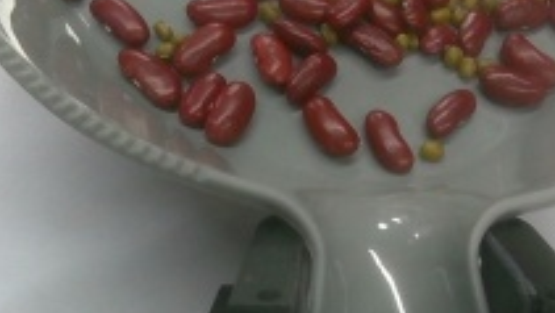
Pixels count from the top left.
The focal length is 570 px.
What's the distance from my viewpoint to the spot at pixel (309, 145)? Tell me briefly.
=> Depth: 16.9 cm.
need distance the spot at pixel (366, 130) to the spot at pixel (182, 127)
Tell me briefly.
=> I'd say 5.4 cm.
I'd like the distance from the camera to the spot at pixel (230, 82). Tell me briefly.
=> It's 18.0 cm away.
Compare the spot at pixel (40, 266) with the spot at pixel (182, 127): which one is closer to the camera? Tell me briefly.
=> The spot at pixel (40, 266) is nearer the lens.
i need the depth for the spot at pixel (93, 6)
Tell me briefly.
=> That's 18.3 cm.
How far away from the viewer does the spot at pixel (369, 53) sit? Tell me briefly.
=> Somewhere near 18.7 cm.
